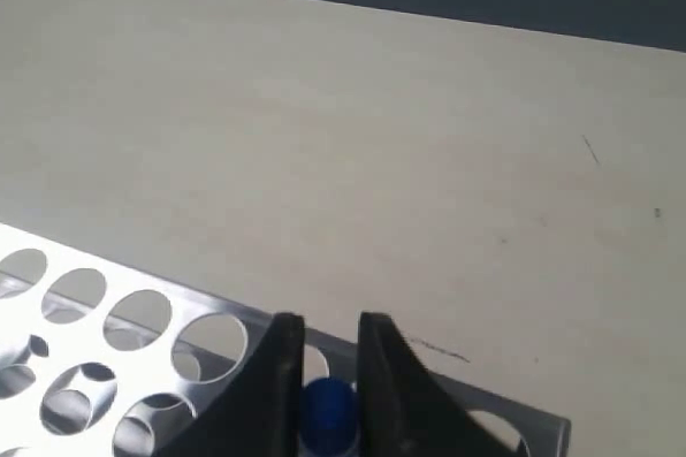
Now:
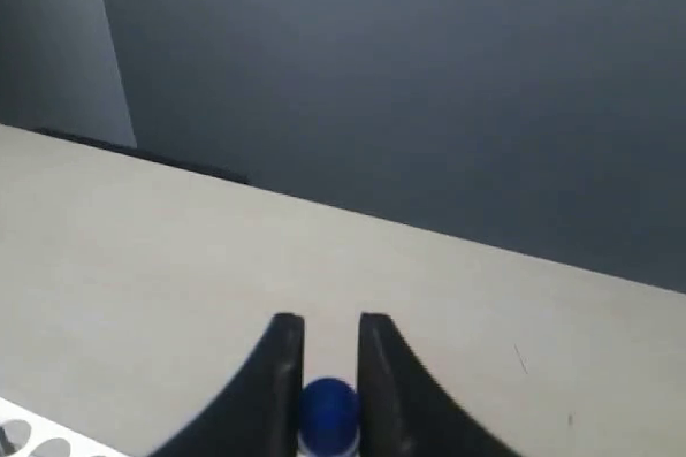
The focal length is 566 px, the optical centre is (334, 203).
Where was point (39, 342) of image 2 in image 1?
[14, 160]
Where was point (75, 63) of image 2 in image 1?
out of view
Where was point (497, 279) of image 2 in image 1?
[561, 67]
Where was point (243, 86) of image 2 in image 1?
out of view
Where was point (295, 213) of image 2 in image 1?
[308, 14]
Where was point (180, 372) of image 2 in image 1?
[175, 184]
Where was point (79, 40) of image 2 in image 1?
out of view
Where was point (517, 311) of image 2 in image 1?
[586, 100]
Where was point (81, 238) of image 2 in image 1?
[59, 54]
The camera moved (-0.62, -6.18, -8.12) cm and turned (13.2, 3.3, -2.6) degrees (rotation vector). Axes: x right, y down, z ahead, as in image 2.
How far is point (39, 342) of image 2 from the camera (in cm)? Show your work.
Same point in image 1: (14, 160)
Lens distortion: small
Corrected for the turn = (14, 160) rotated by (-13.2, -3.3, 2.6) degrees = (-33, 276)
Disparity in x = -33 - 39 = -72 px
Pixels from centre = -33 - 334 = -367 px
Depth = (focal length · move right - pixels from centre · move ahead) / disparity = (566 · (-0.62) - (-367) · (-8.12)) / (-72) = (-350.92 - 2980.04) / (-72) = -3330.96 / (-72) = 46.3 cm
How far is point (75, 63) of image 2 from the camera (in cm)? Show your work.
Same point in image 1: out of view, so can't triangulate
Estimated depth ≈ 124.2 cm
